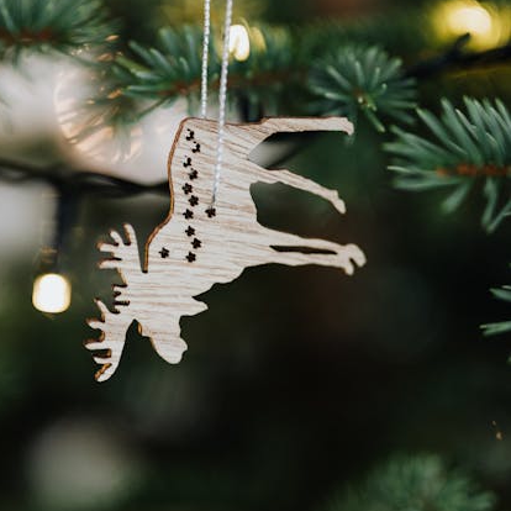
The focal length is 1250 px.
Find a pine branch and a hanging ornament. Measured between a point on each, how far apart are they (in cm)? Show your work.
Pine branch: pixel (362, 85), depth ≈ 36.9 cm
Hanging ornament: pixel (209, 211), depth ≈ 33.9 cm
Offset across the image ≈ 5.7 cm
Depth offset = 36.9 − 33.9 = 3.0 cm
Distance = √(offset across the image² + depth offset²) = √(5.7² + 3.0²) = 6.4 cm
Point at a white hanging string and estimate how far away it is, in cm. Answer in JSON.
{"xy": [228, 24], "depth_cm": 33.8}
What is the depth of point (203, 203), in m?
0.339
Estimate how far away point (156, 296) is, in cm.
33.7
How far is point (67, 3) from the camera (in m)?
0.391
